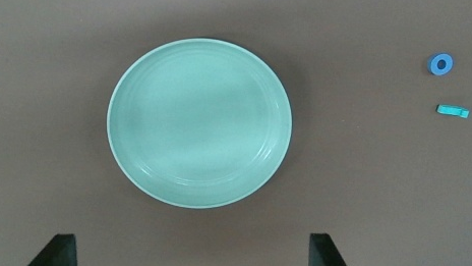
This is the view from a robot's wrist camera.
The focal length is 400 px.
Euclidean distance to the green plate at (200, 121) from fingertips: 28 centimetres
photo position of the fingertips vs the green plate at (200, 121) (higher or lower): lower
